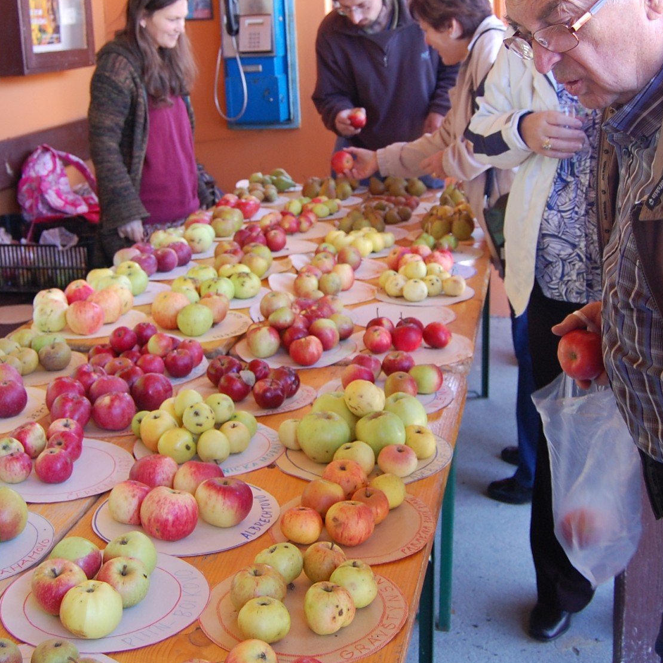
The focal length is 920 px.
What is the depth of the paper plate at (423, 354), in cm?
222.9
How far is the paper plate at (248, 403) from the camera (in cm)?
197.2
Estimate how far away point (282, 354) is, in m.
2.213
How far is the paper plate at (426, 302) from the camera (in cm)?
263.5
